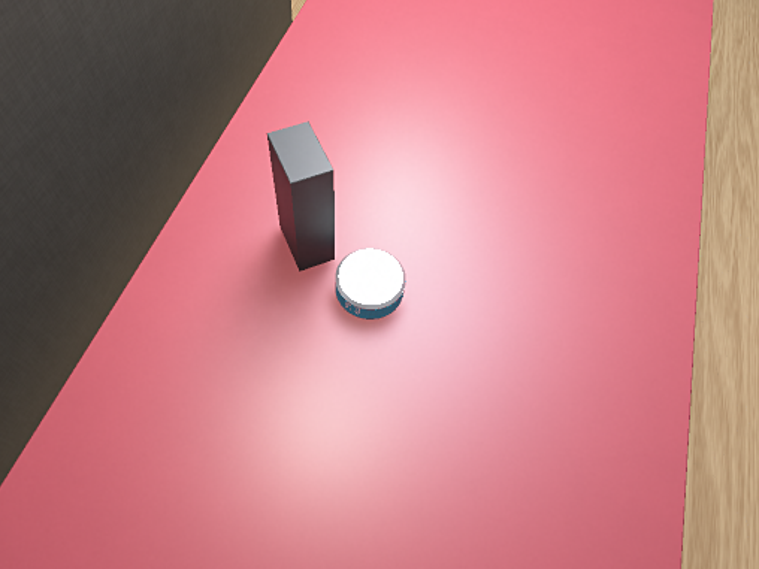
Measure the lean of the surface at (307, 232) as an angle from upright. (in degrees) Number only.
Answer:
0
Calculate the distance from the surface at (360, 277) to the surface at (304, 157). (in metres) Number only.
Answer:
0.167
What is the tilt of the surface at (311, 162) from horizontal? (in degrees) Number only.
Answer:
0
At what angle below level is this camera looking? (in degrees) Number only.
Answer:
61
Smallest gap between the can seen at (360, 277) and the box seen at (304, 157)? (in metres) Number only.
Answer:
0.019
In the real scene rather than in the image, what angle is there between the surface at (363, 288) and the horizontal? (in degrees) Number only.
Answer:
0
